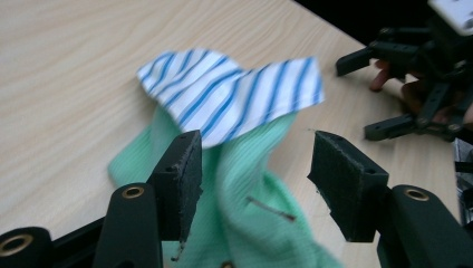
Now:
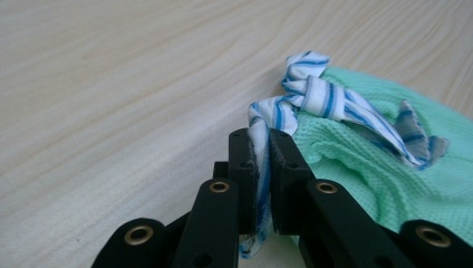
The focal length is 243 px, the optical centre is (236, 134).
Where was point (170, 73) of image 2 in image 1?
[2, 75]
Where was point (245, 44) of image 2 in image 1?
[94, 46]
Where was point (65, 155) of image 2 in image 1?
out of view
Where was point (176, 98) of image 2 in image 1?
[10, 98]
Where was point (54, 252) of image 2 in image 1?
out of view
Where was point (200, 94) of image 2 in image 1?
[39, 93]
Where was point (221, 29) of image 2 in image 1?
[68, 34]
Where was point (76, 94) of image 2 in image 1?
out of view
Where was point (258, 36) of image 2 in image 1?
[108, 39]
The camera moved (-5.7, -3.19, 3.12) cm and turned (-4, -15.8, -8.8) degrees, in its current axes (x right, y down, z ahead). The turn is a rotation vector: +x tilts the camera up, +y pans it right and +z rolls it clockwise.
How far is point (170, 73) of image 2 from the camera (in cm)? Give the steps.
Match in image 1: (2, 75)
Lens distortion: small
With the camera's turn undone = (2, 75) rotated by (4, 15.8, 8.8) degrees = (113, 44)
Parallax in x = 113 − 170 = -57 px
Pixels from centre = 113 − 236 = -123 px
Depth = (focal length × move right − pixels from centre × move ahead) / parallax = (243 × (-5.7) − (-123) × 3.12) / (-57) = (-1385.1 − (-383.76)) / (-57) = -1001.34 / (-57) = 17.6 cm
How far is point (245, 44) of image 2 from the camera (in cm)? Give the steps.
Match in image 1: (94, 46)
Lens distortion: small
With the camera's turn undone = (94, 46) rotated by (4, 15.8, 8.8) degrees = (185, 22)
Parallax in x = 185 − 245 = -60 px
Pixels from centre = 185 − 236 = -51 px
Depth = (focal length × move right − pixels from centre × move ahead) / parallax = (243 × (-5.7) − (-51) × 3.12) / (-60) = (-1385.1 − (-159.12)) / (-60) = -1225.98 / (-60) = 20.4 cm
